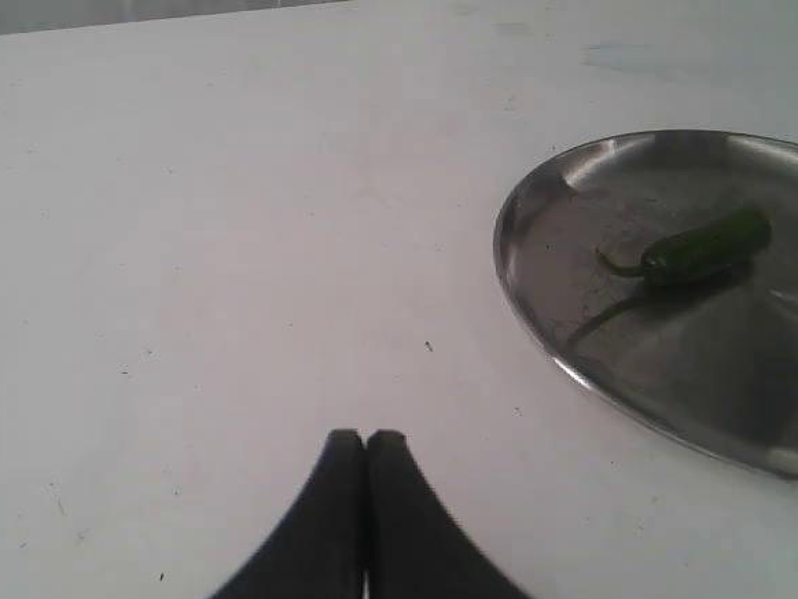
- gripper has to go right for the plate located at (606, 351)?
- yes
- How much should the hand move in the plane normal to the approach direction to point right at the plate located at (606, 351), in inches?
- You'd move 4.3 in to the right and 2.2 in down.
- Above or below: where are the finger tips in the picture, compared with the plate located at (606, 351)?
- In the picture, the finger tips are below the plate located at (606, 351).
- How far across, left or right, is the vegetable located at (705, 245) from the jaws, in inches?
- 6.5 in to the right, more or less.
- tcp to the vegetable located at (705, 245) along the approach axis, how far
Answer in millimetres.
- 216 mm along the approach axis.
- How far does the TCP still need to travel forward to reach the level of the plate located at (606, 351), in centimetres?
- Around 17.6 cm forward.
